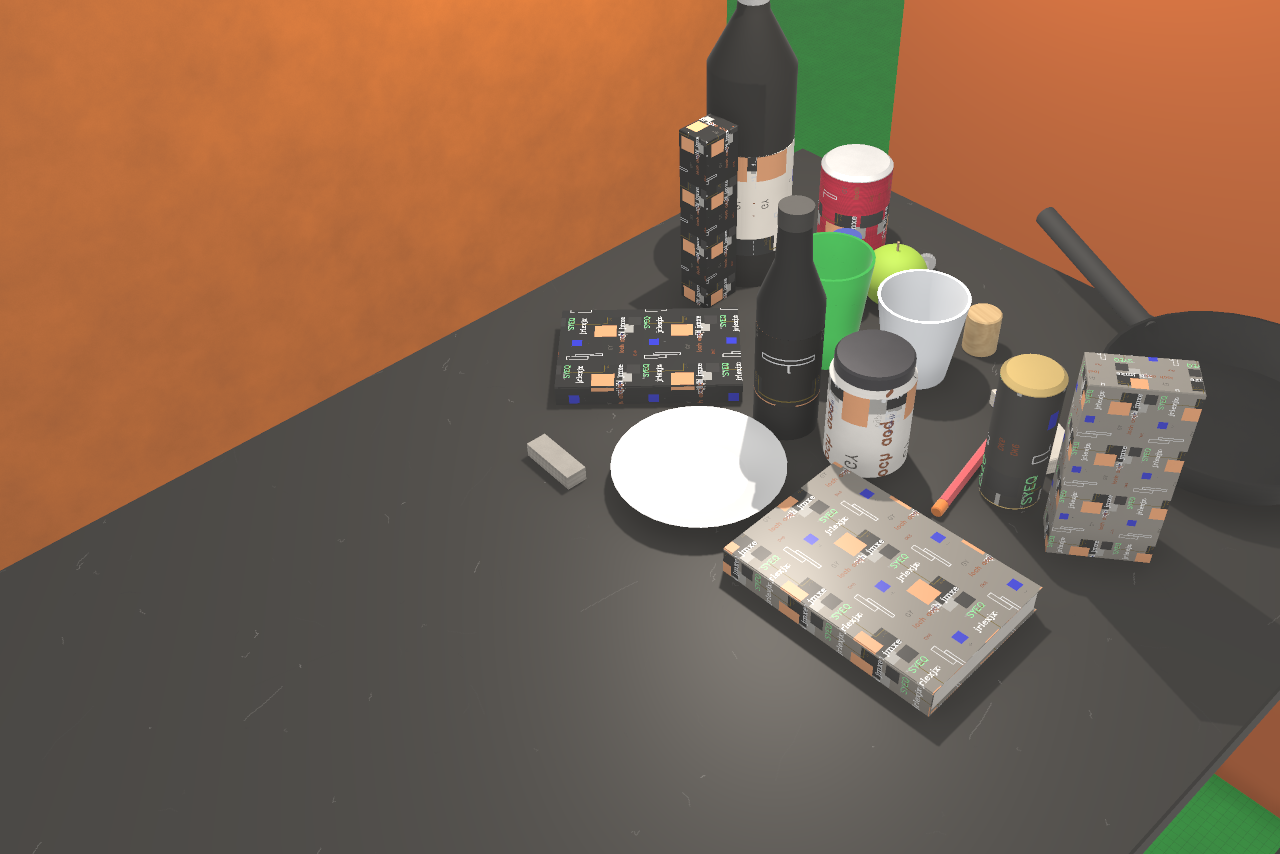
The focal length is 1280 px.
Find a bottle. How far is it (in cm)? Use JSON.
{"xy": [790, 328], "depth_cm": 108.3}
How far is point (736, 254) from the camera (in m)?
1.323
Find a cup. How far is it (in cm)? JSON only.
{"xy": [925, 305], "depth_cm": 122.6}
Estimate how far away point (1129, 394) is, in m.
0.934
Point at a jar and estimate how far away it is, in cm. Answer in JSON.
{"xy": [870, 402], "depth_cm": 106.3}
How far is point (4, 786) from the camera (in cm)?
92.3
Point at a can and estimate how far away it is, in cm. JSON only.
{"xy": [856, 192], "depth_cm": 130.4}
